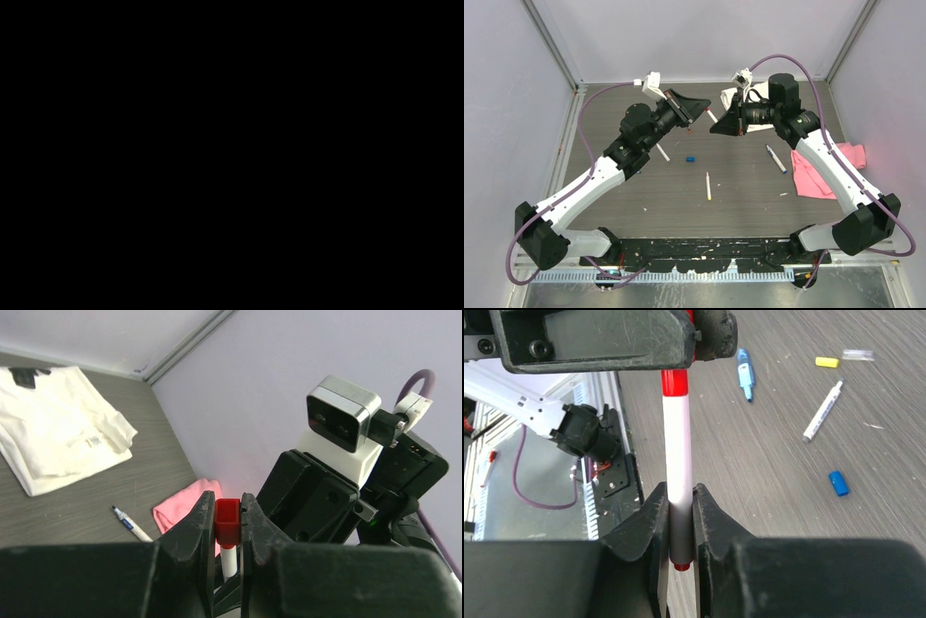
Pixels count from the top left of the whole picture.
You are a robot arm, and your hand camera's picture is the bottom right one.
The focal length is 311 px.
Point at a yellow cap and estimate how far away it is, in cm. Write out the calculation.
Position in the image: (827, 362)
Edge pixels: (815, 361), (838, 363)
Apparent size = √((838 − 815)² + (363 − 361)²) = 23 px
Actual size ≈ 3.4 cm
Depth = focal length × actual size ÷ apparent size = 311 × 3.4 ÷ 23 = 46.0 cm
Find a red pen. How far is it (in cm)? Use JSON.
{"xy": [678, 453], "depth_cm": 11.2}
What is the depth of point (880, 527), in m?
0.368
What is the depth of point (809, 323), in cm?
52.8
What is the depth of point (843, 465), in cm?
41.6
